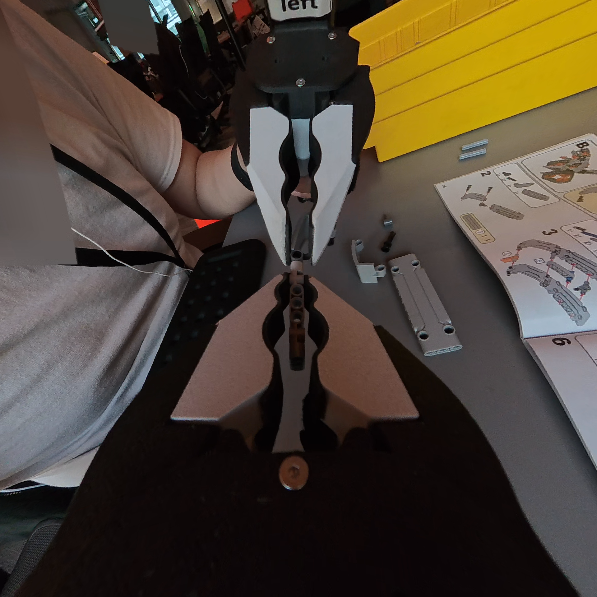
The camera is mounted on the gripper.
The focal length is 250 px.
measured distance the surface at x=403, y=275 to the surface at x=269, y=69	6.8 in
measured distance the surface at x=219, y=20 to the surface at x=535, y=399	278.6 in
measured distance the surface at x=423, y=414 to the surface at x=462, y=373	4.6 in
